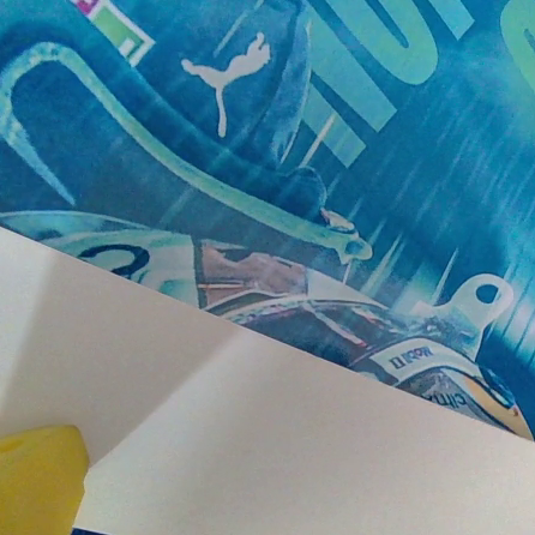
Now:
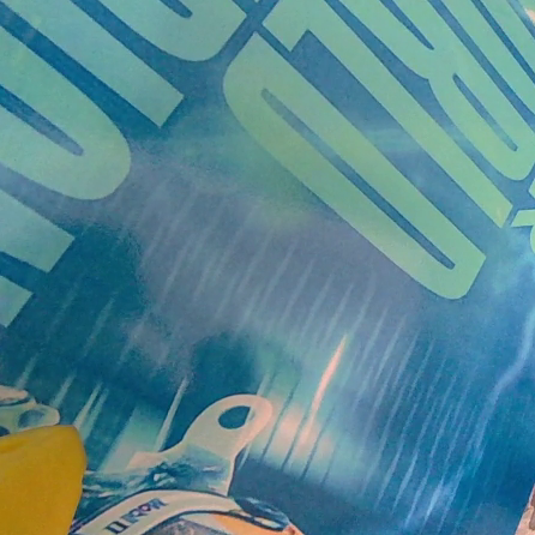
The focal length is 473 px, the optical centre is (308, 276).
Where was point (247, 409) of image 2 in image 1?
[496, 289]
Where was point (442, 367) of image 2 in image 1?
out of view
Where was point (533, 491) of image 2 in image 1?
out of view
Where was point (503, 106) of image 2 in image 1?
out of view
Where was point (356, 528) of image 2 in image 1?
out of view
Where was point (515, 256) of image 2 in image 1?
out of view
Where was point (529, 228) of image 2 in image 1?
out of view
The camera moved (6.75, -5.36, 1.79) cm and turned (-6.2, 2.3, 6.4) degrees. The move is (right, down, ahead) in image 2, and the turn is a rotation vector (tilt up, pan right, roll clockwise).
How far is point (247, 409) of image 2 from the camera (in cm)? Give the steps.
In image 1: (496, 289)
Lens distortion: small
With the camera's turn undone = (496, 289) rotated by (6.2, -2.3, -6.4) degrees = (473, 218)
Parallax in x = 473 - 247 = 226 px
Pixels from centre = 473 - 308 = 165 px
Depth = (focal length * move right - pixels from centre * move ahead) / parallax = (473 * 6.75 - 165 * 1.79) / 226 = (3192.75 - 295.35) / 226 = 2897.4 / 226 = 12.8 cm
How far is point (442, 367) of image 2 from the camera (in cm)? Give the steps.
In image 1: out of view, so can't triangulate
Depth: about 15.8 cm
